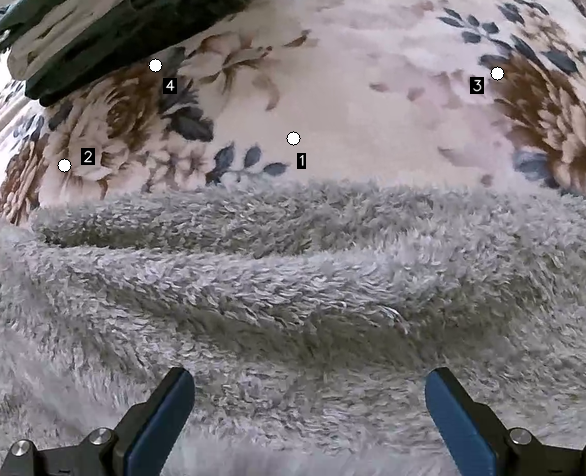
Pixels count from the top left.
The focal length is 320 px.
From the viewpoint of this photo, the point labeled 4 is 28.6 cm away.
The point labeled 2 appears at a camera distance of 26.4 cm.
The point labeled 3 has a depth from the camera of 21.3 cm.
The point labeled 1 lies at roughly 22.2 cm from the camera.
